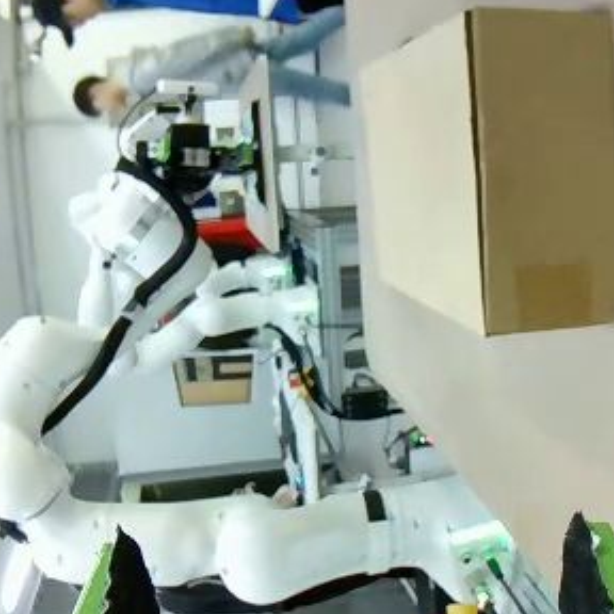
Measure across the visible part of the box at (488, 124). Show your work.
Actual size ≈ 18.4 cm
Edges: (484, 9), (497, 333)
Apparent size = √((497 − 484)² + (333 − 9)²) = 324 px
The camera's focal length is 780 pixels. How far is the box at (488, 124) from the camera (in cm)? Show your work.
Distance from the camera = focal length × actual size / apparent size = 780 × 18.4 / 324 = 44.3 cm
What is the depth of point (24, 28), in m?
5.686
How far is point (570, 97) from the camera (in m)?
0.422
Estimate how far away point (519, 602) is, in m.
0.940
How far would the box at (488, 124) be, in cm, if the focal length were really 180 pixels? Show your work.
Distance from the camera = focal length × actual size / apparent size = 180 × 18.4 / 324 = 10.2 cm
